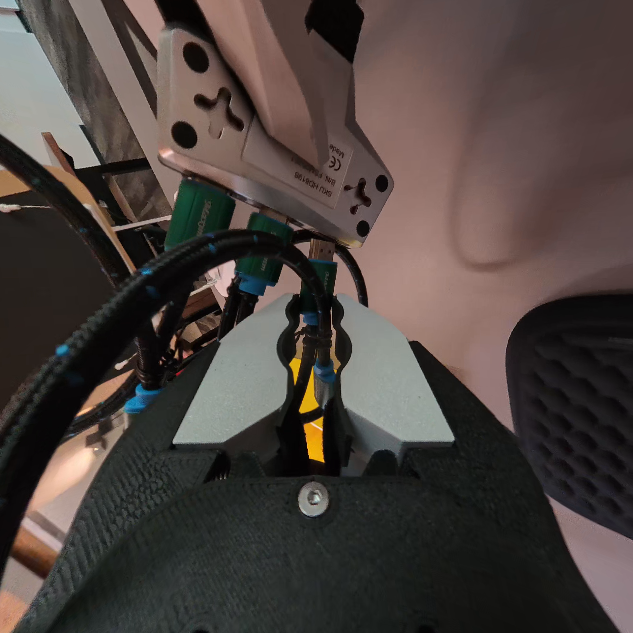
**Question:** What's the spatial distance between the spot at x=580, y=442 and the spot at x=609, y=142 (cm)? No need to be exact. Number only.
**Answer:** 18

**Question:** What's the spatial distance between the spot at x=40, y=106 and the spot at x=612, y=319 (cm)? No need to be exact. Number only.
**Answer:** 528

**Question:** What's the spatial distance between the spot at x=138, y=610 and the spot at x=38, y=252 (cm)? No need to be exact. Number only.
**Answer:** 51

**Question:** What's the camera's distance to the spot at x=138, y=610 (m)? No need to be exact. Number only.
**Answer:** 0.04

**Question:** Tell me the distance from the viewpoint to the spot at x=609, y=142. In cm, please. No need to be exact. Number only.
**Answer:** 12

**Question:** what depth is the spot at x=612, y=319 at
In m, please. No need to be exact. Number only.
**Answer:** 0.14

